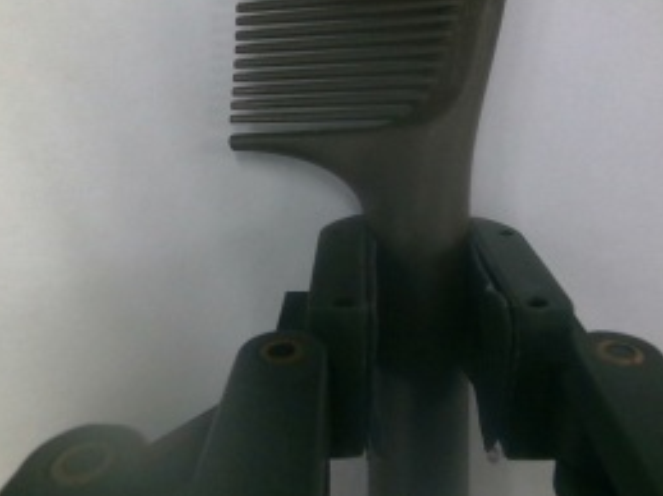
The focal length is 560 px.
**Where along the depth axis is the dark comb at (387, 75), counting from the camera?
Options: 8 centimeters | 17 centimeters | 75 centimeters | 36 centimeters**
8 centimeters

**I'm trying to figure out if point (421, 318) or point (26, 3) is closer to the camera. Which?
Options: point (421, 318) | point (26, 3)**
point (421, 318)

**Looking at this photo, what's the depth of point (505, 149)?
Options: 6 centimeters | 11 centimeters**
11 centimeters

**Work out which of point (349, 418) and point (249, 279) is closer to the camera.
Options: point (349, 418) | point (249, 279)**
point (349, 418)

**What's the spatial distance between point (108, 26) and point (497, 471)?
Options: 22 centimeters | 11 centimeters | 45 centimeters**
11 centimeters

